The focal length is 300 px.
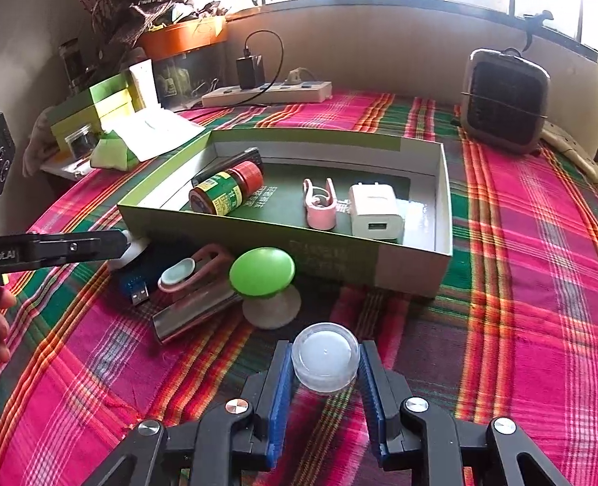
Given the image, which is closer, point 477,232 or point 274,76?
point 477,232

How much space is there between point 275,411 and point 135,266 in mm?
159

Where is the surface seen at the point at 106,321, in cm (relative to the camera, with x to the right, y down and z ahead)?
(-13.6, 5.0, 16.9)

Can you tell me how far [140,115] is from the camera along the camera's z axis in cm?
38.7

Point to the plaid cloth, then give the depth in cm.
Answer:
[539,299], 14.3 cm

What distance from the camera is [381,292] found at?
6.44 inches

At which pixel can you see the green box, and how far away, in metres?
[445,180], 0.188 metres

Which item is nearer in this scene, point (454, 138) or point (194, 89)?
point (454, 138)

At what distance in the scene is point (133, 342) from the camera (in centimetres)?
15.5

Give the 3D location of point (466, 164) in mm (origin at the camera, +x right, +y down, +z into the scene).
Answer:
(181, -91, 279)

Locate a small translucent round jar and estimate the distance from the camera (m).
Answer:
(326, 363), 0.106 m

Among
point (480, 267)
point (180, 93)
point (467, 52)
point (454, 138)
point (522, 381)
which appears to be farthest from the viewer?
point (180, 93)

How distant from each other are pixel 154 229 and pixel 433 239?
0.673 feet

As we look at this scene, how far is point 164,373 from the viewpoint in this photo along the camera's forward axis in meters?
0.138

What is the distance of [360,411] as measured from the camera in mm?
115

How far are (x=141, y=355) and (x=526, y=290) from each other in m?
0.248

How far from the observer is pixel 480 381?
11.4 cm

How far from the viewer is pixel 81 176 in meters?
0.429

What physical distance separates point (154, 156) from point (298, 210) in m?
0.241

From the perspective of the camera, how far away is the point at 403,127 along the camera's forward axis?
1.172 feet
